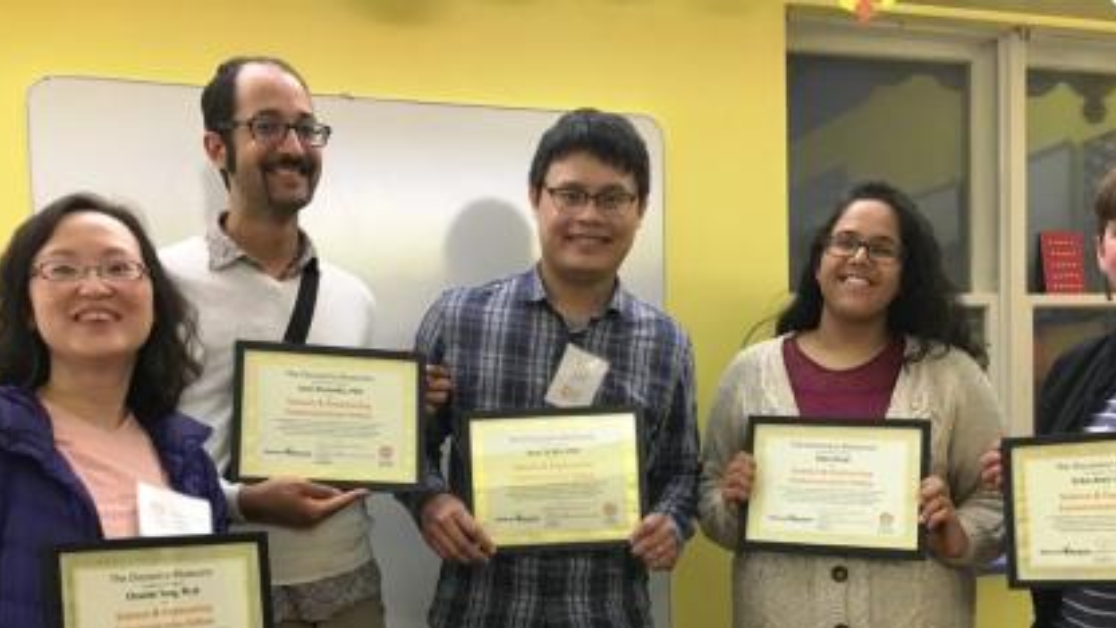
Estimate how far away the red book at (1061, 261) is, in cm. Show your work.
Endpoints: (1061, 229), (1061, 293)
True span ≈ 20.2 cm
Span in the image = 293 - 229 = 64 px
Focal length ≈ 1060 px
Distance = focal length · true span / span in the image = 1060 · 20.2 / 64 = 334.6 cm
